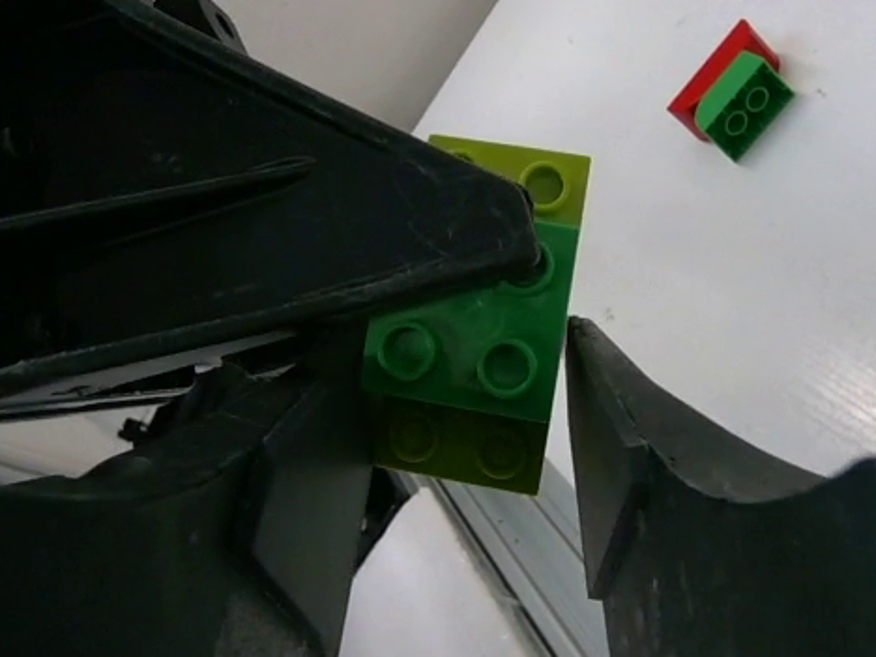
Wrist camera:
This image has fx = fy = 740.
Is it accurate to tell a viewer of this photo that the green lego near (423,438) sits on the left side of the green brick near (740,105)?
Yes.
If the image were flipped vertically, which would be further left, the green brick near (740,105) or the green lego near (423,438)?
The green lego.
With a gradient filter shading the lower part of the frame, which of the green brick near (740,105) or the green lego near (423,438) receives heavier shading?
The green lego.
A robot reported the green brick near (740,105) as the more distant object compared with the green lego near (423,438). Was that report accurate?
Yes.
